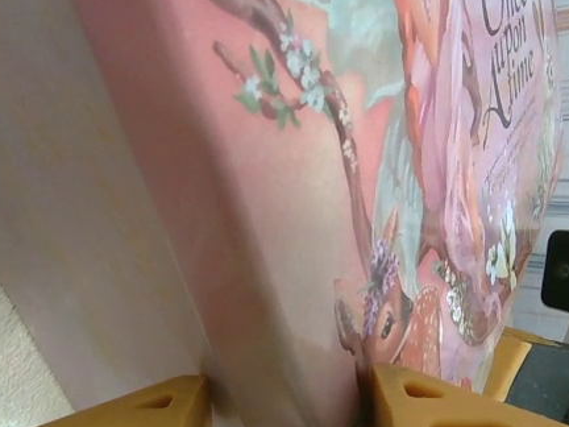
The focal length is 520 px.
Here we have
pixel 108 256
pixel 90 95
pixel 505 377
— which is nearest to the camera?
pixel 90 95

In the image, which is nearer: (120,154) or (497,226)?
(120,154)

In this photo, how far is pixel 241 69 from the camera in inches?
2.44

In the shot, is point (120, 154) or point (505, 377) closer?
point (120, 154)

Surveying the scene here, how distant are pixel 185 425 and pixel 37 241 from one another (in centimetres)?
5.1

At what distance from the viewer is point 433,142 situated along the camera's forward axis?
0.116 m

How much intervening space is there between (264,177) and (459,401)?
4.5cm

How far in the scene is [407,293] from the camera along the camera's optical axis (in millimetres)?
106

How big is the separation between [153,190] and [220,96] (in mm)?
17

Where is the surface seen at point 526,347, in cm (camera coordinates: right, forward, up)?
(9.5, 20.3, -5.3)

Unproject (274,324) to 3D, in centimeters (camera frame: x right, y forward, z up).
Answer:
(-0.1, 7.0, -1.5)

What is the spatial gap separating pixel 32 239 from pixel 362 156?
0.067 metres

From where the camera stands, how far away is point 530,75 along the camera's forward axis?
20.3 centimetres

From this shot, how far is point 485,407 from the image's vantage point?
0.075 meters

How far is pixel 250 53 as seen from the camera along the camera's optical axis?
6.3 cm

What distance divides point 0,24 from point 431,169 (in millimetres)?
87

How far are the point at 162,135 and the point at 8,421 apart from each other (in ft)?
0.333

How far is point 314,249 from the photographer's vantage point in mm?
76

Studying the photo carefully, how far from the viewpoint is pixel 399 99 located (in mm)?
99

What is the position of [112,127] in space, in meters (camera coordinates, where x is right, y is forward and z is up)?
(-0.023, 0.067, 0.011)

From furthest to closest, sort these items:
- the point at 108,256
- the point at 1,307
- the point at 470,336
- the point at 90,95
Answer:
the point at 470,336
the point at 1,307
the point at 108,256
the point at 90,95

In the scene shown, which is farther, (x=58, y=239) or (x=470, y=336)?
(x=470, y=336)

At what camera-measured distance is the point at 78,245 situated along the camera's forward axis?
0.092m
